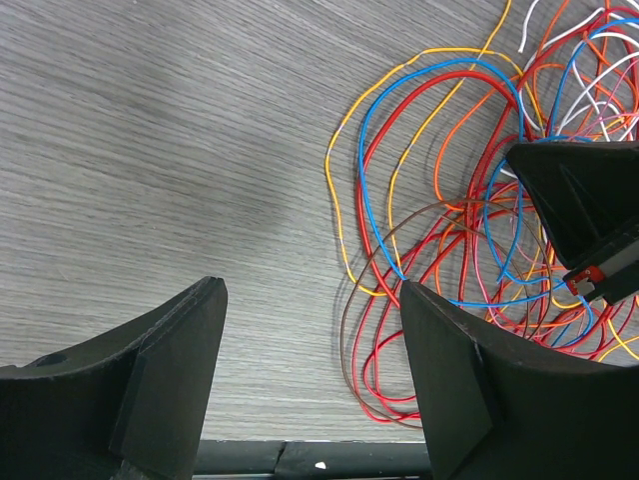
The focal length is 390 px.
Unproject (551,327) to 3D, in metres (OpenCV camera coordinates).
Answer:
(0.180, 0.066, 0.303)

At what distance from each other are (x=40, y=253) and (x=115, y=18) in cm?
10.1

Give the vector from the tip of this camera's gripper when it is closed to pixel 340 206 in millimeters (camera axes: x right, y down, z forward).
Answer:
(14, -37, 61)

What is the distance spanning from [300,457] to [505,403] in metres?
0.238

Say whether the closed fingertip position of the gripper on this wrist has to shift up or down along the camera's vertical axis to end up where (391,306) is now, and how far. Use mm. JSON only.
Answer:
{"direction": "down", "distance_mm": 21}

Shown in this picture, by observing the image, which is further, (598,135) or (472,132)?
(598,135)

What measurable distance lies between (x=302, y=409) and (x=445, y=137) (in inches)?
7.14

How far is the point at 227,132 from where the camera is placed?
7.07 inches

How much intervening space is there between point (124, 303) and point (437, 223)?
0.176m

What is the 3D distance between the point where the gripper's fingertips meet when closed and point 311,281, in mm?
66

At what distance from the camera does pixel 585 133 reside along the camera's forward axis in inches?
10.17

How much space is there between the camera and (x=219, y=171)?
7.19 inches

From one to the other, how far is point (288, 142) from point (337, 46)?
52 mm

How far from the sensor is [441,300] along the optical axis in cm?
11.7

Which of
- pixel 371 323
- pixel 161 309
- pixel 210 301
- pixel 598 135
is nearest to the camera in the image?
pixel 161 309

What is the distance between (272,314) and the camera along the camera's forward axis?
0.695 ft

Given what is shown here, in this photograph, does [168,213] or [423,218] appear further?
[423,218]

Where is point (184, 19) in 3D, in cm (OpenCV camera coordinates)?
(-5.7, -9.2, 16.1)

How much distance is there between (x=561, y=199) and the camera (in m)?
0.210

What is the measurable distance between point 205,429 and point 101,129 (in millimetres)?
161

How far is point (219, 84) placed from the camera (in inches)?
6.81

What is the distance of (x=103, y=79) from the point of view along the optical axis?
156 millimetres

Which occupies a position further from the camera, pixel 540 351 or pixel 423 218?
pixel 423 218

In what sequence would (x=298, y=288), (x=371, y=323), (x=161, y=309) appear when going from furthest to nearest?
(x=371, y=323) > (x=298, y=288) > (x=161, y=309)

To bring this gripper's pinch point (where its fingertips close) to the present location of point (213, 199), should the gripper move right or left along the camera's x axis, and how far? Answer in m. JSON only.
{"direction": "left", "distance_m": 0.047}

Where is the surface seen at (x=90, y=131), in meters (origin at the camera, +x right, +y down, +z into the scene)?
(-0.094, -0.045, 0.159)

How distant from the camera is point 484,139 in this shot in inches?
9.22
